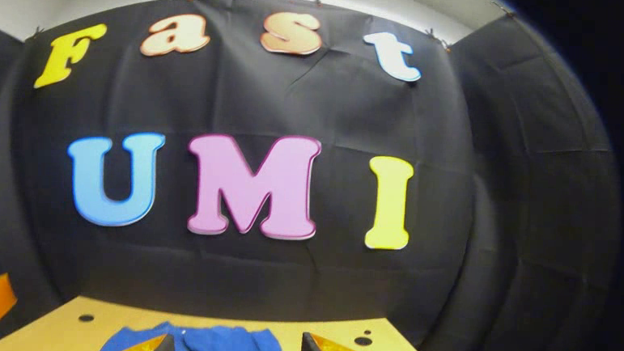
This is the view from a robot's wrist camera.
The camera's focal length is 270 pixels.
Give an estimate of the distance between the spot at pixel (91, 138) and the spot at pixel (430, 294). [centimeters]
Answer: It comes to 129.8 centimeters.
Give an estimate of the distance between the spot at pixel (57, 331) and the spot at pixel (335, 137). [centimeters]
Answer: It comes to 106.1 centimeters.
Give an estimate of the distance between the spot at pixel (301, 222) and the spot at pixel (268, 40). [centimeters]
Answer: It comes to 63.1 centimeters.
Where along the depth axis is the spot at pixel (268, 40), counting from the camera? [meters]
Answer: Somewhere near 0.705 meters.
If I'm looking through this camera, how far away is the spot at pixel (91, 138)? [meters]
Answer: About 0.577 meters.
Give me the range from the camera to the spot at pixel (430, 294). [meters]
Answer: That's 0.801 meters.
